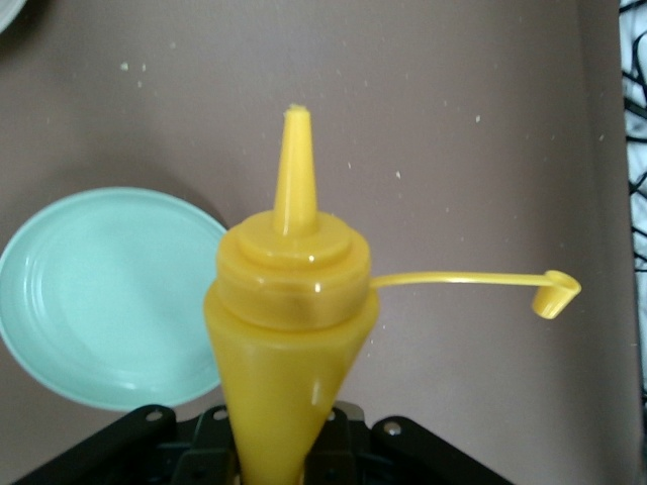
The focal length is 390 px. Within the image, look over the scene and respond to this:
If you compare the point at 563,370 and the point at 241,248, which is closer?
the point at 241,248

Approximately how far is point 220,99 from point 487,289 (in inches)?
12.67

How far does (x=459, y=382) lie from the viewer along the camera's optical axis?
45.1 centimetres

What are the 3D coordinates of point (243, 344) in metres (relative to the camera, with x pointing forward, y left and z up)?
(0.085, 0.018, -0.022)

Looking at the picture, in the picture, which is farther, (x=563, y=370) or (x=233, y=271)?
(x=563, y=370)

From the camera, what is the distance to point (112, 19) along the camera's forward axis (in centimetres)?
27.3

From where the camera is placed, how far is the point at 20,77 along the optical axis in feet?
0.89

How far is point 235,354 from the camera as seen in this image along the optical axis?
8.7 cm

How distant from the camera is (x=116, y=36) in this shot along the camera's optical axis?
276mm

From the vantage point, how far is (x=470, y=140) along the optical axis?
35.9 cm

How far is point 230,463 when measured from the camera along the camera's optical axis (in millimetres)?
90

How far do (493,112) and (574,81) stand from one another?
0.281 feet

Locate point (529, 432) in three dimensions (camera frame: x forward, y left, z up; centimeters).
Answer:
(50.5, -26.5, -24.6)

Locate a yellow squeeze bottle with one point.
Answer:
(288,334)

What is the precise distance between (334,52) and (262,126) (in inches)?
3.24

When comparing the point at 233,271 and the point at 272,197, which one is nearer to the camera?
the point at 233,271

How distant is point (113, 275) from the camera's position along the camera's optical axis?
1.059 feet

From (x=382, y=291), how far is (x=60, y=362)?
294 mm

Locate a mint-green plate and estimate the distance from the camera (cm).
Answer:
(106, 293), 32.7 cm
